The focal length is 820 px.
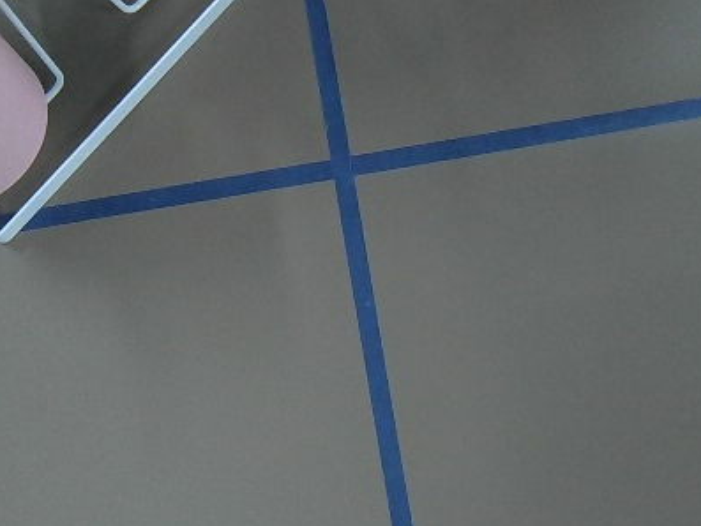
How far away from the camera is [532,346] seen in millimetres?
399

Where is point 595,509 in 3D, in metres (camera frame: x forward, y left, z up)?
(0.391, -0.118, -0.118)

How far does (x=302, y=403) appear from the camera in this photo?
0.395 metres

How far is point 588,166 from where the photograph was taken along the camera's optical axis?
0.408 meters

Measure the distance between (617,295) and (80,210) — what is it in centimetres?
26.5

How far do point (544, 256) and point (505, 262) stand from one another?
0.019 m

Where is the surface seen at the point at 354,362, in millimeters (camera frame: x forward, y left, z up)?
(397, -2, -49)

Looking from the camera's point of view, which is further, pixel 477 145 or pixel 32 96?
pixel 477 145

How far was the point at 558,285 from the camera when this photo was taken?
40.2 centimetres

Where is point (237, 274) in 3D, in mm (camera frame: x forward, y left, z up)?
(401, 55, -6)

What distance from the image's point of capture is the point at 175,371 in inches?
15.58

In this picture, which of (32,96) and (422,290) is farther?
(422,290)

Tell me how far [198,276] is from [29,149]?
10.2 cm

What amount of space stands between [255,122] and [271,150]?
0.053 ft

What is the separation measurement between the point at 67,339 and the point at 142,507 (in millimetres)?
89

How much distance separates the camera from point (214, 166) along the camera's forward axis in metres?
0.406

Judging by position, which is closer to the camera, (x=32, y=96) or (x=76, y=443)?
(x=32, y=96)

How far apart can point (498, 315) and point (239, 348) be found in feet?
0.418

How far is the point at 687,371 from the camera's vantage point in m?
0.398

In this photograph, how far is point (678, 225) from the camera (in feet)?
1.329

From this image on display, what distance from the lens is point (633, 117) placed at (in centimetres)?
41.0
